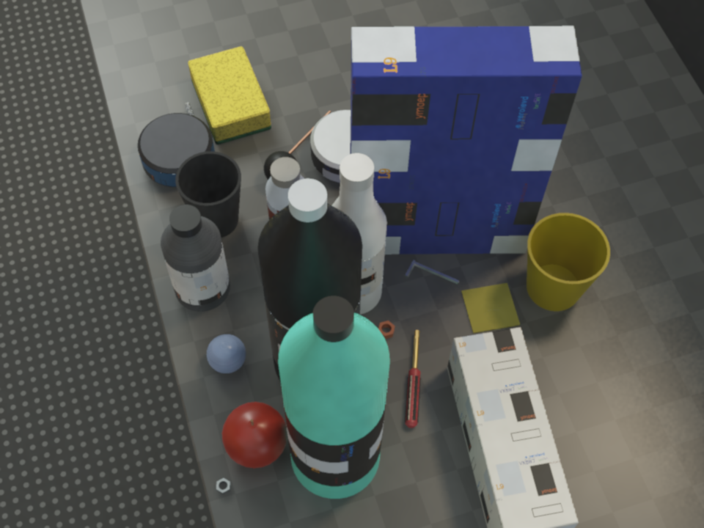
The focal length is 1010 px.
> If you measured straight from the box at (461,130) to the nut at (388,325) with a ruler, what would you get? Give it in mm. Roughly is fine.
246
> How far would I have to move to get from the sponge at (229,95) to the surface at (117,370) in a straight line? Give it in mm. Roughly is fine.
810
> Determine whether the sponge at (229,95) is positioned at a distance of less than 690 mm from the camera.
No
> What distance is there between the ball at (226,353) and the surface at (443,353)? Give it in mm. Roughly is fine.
226
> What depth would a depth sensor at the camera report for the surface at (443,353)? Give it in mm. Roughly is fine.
1052
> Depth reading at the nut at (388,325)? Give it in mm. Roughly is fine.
1063
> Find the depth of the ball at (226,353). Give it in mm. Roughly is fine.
1008
